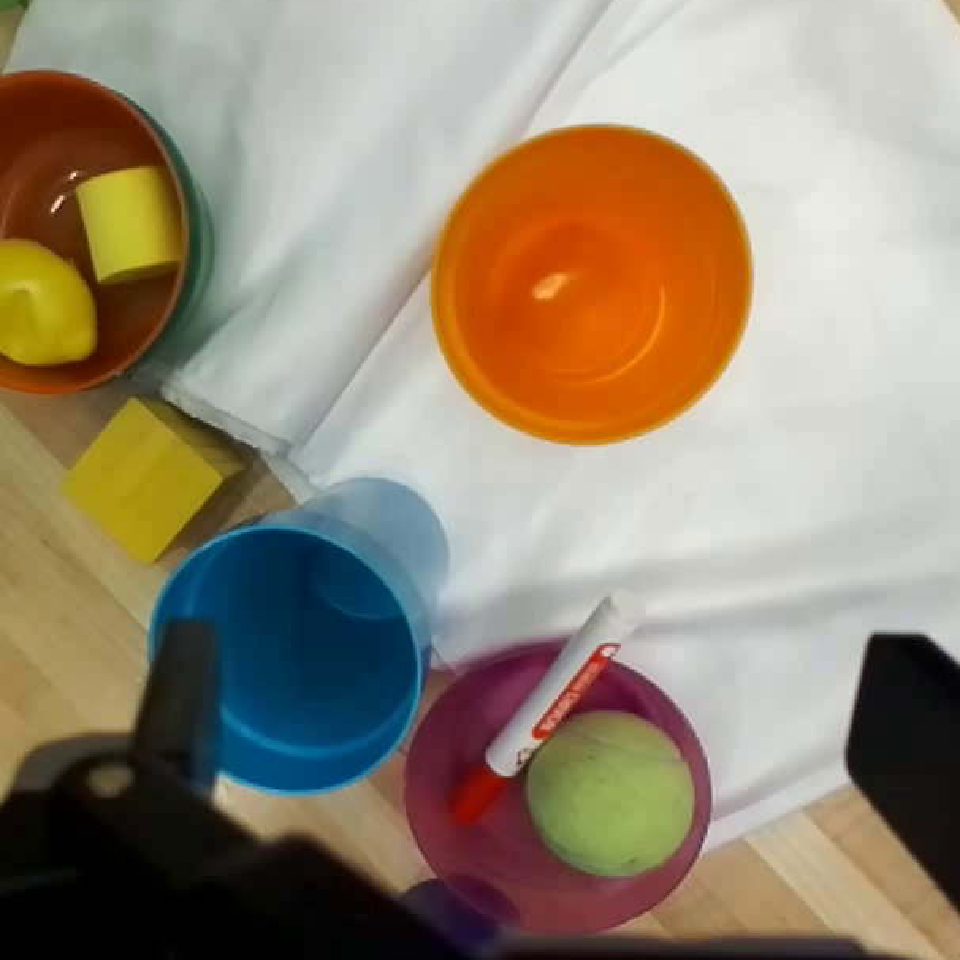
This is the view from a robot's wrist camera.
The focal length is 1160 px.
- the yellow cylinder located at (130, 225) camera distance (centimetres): 43.7
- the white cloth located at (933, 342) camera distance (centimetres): 44.6
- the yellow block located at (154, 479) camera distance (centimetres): 46.7
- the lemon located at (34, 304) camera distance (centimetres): 44.9
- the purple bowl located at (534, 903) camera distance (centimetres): 48.4
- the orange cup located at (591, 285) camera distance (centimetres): 35.6
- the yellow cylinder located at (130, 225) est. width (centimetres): 3.8
